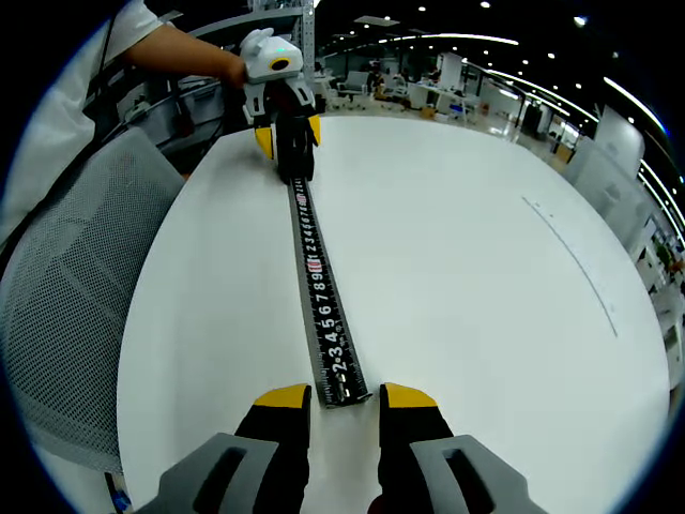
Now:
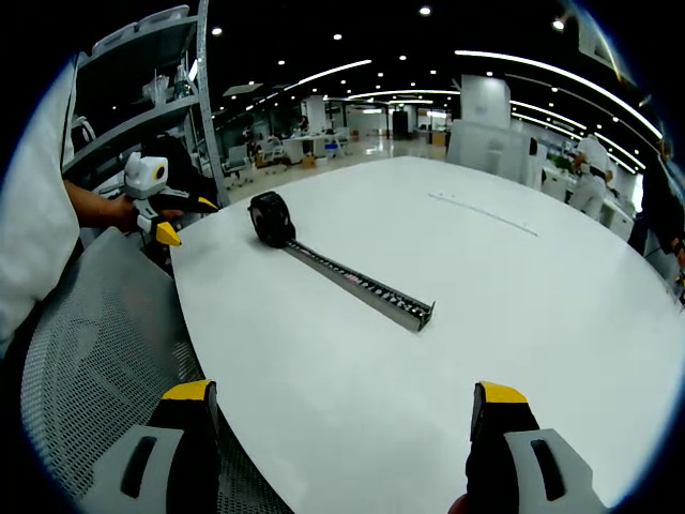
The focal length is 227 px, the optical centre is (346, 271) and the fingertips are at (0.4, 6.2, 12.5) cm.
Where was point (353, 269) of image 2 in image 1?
[329, 254]
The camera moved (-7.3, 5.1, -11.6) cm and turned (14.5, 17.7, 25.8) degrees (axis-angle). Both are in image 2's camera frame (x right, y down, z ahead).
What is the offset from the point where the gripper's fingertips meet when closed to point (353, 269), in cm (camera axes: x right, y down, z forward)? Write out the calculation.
Match in image 1: (329, 254)
Lens distortion: small
Without the rotation = (329, 254) rotated by (-14.5, -17.7, -25.8) degrees = (263, 338)
Disparity in x = 263 - 353 = -90 px
Pixels from centre = 263 - 346 = -83 px
Depth = (focal length · move right - pixels from centre · move ahead) / disparity = (227 · (-7.3) - (-83) · (-11.6)) / (-90) = (-1657.1 - 962.8) / (-90) = -2619.9 / (-90) = 29.1 cm
Right of the camera = (x - centre x) · depth / focal length = (353 - 346) · 29.1 / 227 = 0.9 cm
Down from the camera = (y - centre y) · depth / focal length = (269 - 271) · 29.1 / 227 = -0.3 cm
Offset = (right, down, depth) - fingertips = (0.9, -0.3, 29.1) - (0.4, 6.2, 12.5) = (0.5, -6.5, 16.6) cm
Between the fingers? no
